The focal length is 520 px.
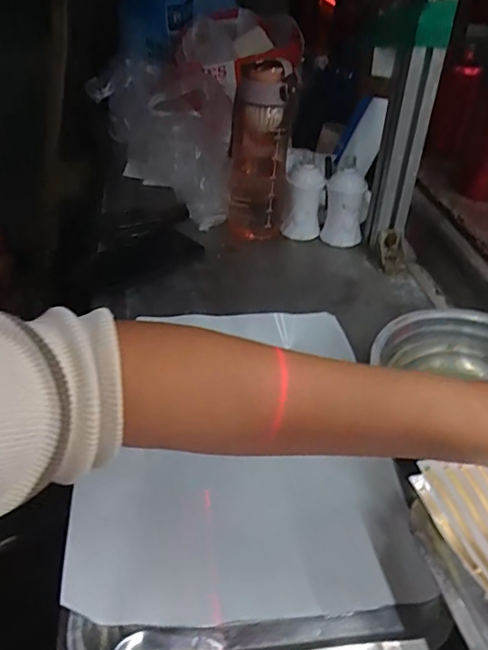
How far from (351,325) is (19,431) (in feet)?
1.528

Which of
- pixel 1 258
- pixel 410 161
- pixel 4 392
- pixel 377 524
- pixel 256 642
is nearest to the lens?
pixel 4 392

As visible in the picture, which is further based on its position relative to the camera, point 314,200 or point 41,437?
point 314,200

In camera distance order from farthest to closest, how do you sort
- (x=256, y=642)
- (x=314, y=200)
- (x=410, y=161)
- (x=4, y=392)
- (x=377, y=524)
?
(x=314, y=200), (x=410, y=161), (x=377, y=524), (x=256, y=642), (x=4, y=392)

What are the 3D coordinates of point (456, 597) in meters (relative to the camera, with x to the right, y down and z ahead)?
(0.131, 0.168, 0.325)

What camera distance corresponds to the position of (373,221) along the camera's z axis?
0.727 metres

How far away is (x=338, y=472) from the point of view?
41.3cm

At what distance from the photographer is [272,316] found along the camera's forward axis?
578mm

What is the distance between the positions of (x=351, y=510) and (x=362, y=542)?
0.076ft

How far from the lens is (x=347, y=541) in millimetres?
398

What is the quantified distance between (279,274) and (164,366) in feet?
1.443

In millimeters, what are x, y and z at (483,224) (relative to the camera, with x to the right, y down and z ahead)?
(347, -146, 760)

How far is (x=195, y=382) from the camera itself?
0.905ft

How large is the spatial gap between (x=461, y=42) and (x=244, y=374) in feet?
2.679

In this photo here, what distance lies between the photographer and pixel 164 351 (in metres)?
0.283

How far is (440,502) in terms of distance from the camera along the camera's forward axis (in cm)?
37.5

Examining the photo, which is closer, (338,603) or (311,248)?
(338,603)

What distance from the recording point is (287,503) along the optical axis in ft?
1.350

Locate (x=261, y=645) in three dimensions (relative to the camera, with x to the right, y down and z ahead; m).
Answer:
(0.012, 0.210, 0.346)

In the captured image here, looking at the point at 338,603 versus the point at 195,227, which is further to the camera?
the point at 195,227

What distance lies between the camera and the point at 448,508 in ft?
1.225

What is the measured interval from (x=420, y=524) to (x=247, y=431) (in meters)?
0.159

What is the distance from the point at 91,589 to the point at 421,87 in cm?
60.0
